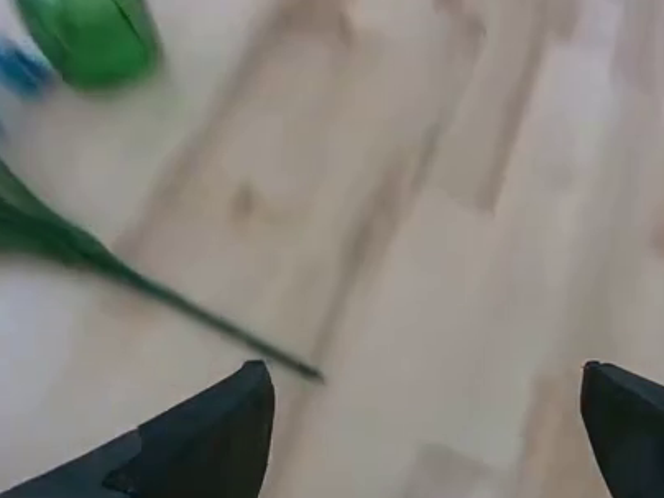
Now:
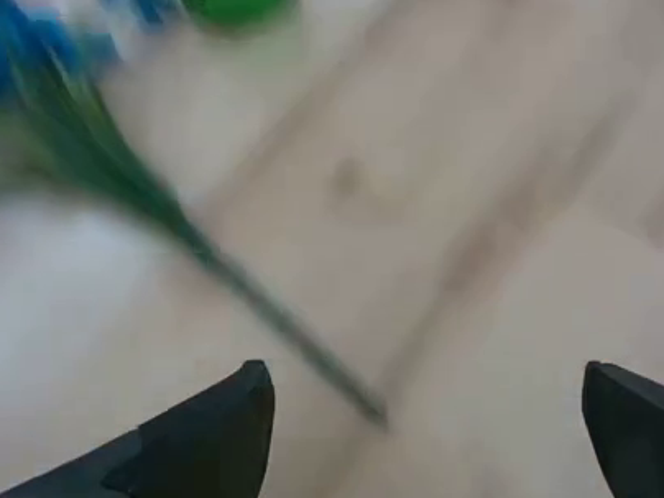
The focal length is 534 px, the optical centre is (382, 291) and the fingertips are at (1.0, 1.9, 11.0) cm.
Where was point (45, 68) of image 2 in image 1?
out of view
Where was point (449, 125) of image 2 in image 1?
[318, 147]
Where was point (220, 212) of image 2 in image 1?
[138, 246]
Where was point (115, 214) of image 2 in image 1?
[37, 263]
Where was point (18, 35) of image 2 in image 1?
out of view
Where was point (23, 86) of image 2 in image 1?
out of view
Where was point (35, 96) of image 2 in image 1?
out of view
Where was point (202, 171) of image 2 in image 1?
[113, 213]
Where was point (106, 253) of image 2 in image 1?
[36, 299]
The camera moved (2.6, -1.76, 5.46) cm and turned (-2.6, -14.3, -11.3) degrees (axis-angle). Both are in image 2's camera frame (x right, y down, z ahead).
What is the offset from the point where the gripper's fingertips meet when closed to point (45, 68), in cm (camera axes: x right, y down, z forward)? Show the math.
Match in image 1: out of view, so can't triangulate
Depth ≈ 24.9 cm
Right of the camera ≈ -16.0 cm
Down from the camera ≈ -10.5 cm
From the fingertips = (right, down, depth) − fingertips = (-16.0, -10.5, 24.9) − (1.0, 1.9, 11.0) = (-17.0, -12.4, 13.9) cm
Between the fingers? no
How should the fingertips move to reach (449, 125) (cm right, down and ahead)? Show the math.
Match in image 1: (318, 147)
Lens distortion: small
Corrected for the turn = (318, 147) rotated by (2.6, 14.3, 11.3) degrees = (484, 123)
Shift in x = 484 − 449 = 35 px
Pixels from centre = 484 − 382 = 102 px
Depth = (focal length × move right − pixels from centre × move ahead) ÷ shift = (534 × 2.6 − 102 × 5.46) ÷ 35 = (1388.4 − 556.92) ÷ 35 = 831.48 ÷ 35 = 23.8 cm
Right of the camera = (x − centre x) × depth ÷ focal length = (449 − 382) × 23.8 ÷ 534 = 3.0 cm
Down from the camera = (y − centre y) × depth ÷ focal length = (125 − 291) × 23.8 ÷ 534 = -7.4 cm
From the fingertips = (right, down, depth) − fingertips = (3.0, -7.4, 23.8) − (1.0, 1.9, 11.0) = (2.0, -9.3, 12.8) cm
Between the fingers? no
